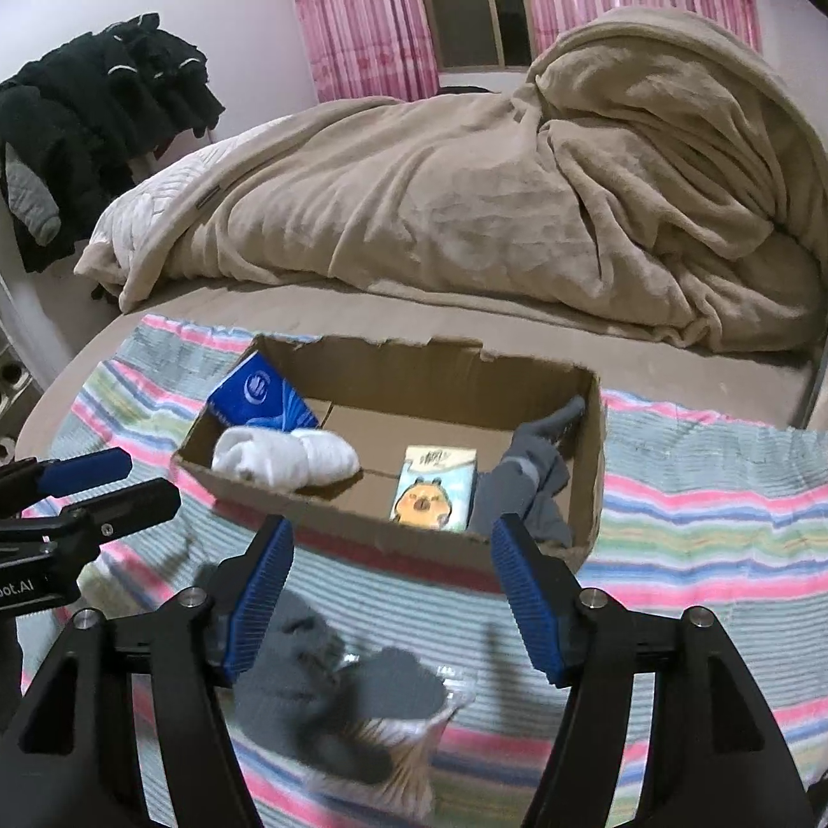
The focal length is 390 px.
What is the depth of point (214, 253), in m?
0.528
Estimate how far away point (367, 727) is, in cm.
14.8
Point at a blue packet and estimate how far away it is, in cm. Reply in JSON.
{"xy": [255, 395], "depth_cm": 26.5}
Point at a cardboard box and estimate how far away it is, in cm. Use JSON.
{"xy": [392, 395], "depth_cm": 29.2}
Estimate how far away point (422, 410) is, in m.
0.292
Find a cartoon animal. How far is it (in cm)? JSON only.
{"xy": [424, 504], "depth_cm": 22.0}
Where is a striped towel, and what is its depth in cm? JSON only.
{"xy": [721, 513], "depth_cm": 20.1}
